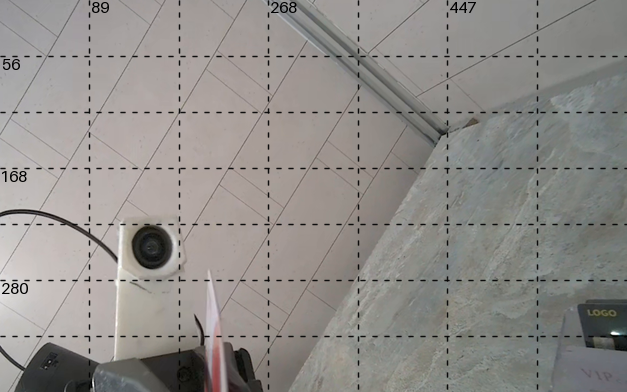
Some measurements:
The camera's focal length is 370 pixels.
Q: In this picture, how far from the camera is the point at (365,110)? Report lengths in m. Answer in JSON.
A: {"value_m": 0.819}
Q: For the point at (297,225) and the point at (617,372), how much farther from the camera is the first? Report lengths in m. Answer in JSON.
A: {"value_m": 0.481}
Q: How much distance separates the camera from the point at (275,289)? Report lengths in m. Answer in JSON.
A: {"value_m": 0.732}
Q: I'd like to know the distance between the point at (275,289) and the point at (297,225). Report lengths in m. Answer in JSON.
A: {"value_m": 0.127}
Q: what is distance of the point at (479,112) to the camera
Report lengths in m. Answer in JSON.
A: {"value_m": 0.740}
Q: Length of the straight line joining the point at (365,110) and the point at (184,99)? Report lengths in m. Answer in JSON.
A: {"value_m": 0.358}
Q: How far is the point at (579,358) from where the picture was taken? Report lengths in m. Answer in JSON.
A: {"value_m": 0.294}
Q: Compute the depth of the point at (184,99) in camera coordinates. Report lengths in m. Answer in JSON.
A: {"value_m": 0.697}
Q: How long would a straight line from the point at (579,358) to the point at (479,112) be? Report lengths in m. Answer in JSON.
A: {"value_m": 0.506}
